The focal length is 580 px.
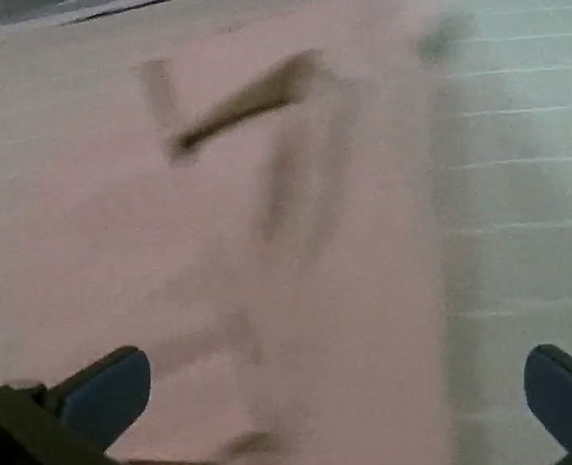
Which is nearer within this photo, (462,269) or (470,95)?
(462,269)

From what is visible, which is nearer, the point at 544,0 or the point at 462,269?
the point at 462,269

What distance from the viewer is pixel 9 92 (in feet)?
1.562

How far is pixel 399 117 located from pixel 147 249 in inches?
6.10

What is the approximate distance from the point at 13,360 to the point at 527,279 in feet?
0.776

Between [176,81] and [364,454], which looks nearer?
[364,454]

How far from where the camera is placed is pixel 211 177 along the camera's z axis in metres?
0.292

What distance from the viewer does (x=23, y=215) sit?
1.103 feet

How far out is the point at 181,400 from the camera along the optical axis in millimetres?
224

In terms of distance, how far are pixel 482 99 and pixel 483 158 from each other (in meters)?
0.054

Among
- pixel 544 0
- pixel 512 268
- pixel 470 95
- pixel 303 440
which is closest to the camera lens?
pixel 303 440

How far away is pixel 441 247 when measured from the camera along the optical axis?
250 millimetres

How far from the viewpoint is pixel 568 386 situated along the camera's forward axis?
101 millimetres

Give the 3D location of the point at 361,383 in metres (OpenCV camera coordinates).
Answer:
(0.027, 0.056, 0.212)

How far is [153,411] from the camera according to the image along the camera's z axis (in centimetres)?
22.2

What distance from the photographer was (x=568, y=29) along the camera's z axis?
0.362 metres

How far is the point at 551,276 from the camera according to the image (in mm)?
227

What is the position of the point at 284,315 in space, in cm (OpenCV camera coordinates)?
(-0.1, 3.4, 24.2)

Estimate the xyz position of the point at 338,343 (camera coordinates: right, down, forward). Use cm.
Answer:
(2.0, 4.3, 22.7)

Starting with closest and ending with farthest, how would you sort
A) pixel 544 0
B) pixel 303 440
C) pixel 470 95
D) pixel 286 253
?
pixel 303 440, pixel 286 253, pixel 470 95, pixel 544 0

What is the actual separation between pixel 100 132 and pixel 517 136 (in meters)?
0.267

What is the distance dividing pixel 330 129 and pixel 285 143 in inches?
2.03

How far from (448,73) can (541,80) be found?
0.058 metres
